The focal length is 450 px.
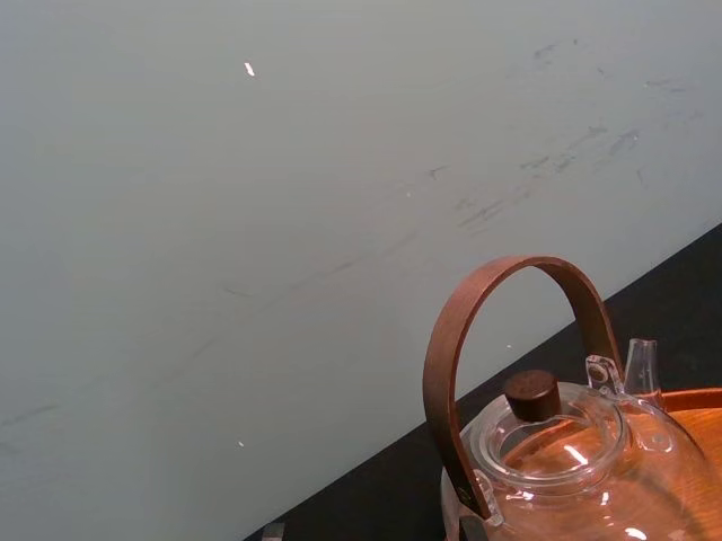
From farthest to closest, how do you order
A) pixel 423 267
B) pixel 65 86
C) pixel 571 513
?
1. pixel 423 267
2. pixel 65 86
3. pixel 571 513

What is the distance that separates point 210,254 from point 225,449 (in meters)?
0.176

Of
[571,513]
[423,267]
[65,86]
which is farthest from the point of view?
[423,267]

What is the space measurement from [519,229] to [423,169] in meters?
0.117

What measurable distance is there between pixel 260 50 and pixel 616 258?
1.334 feet

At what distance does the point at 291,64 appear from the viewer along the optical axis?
1.188ft

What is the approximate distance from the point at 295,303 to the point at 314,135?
0.474 ft

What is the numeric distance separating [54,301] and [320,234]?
0.216 m

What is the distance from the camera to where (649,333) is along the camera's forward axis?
37.7 centimetres

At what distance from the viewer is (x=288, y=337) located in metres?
0.396

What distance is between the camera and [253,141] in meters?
0.364

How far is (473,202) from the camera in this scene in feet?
1.388

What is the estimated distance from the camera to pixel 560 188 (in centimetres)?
44.6

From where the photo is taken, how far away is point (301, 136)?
0.373m

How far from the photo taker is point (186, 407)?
0.384 m

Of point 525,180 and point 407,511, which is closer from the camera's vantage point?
point 407,511

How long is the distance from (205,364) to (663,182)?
0.501 metres

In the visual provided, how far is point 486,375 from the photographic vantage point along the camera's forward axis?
17.41 inches

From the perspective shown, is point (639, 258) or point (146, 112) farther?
point (639, 258)

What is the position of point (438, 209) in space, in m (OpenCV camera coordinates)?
(0.068, -0.057, 0.414)

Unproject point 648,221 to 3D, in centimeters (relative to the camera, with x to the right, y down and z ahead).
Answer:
(30.6, -5.3, 47.9)

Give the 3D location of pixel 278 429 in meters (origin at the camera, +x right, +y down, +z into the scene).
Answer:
(-0.079, 0.146, 0.408)
